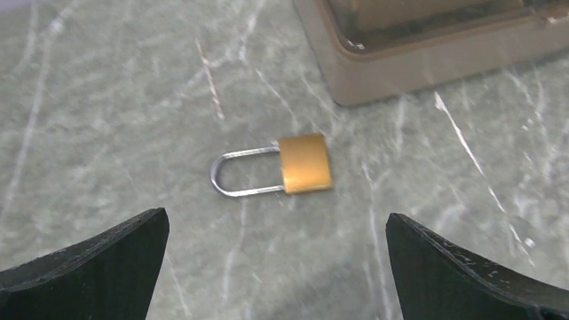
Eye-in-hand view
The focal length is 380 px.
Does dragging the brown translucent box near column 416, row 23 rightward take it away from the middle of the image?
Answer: yes
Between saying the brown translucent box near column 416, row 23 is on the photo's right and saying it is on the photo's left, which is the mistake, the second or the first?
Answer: the second
